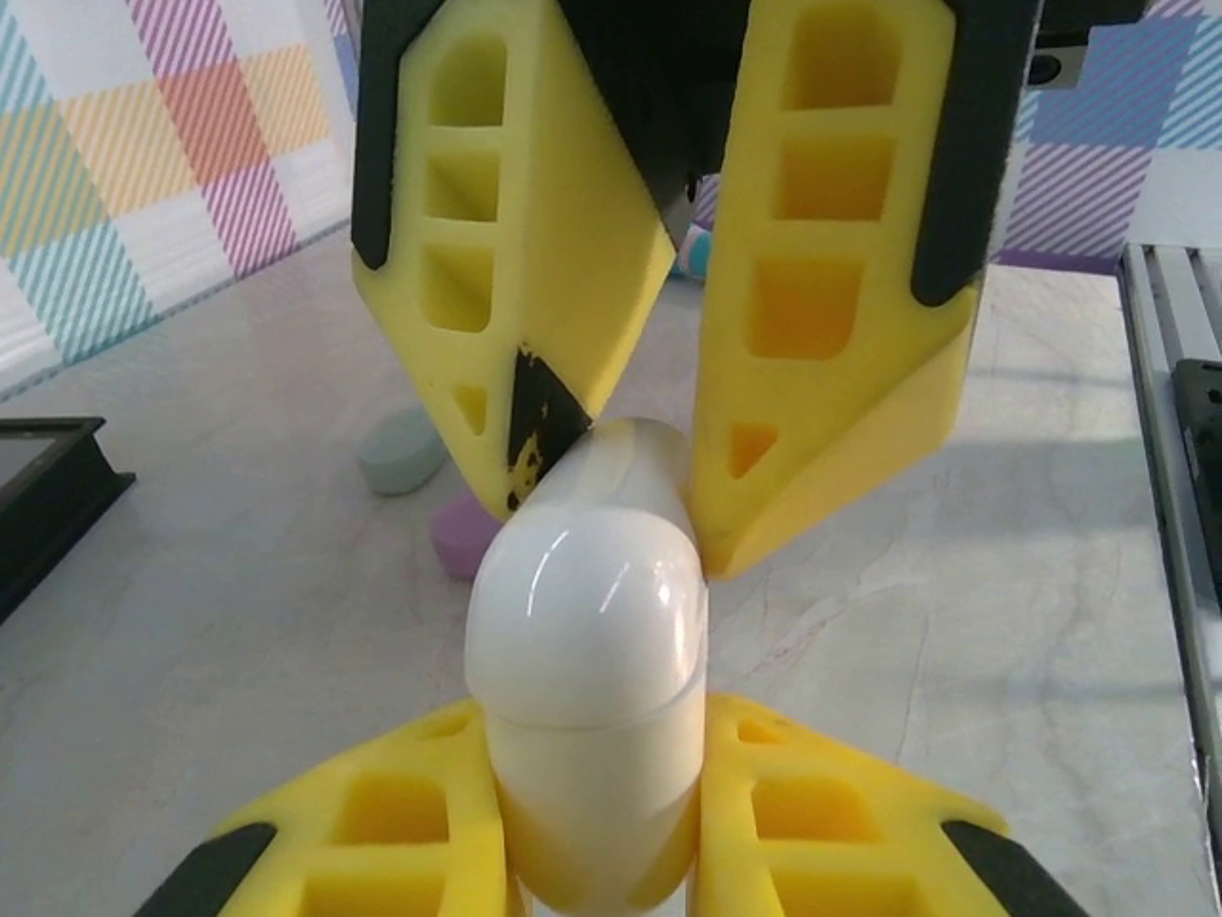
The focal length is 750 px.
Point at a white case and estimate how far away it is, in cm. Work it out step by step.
Location: (583, 612)
Opposite edges: (464, 667), (707, 667)
Span in the image = 707 - 464 = 243 px
Real span ≈ 2.1 cm
Distance from the camera = focal length × real span / span in the image = 750 × 2.1 / 243 = 6.5 cm
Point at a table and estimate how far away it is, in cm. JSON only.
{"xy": [955, 633], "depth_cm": 30.8}
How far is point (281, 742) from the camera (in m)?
0.289
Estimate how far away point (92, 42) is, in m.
0.570
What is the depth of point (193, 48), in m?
0.641
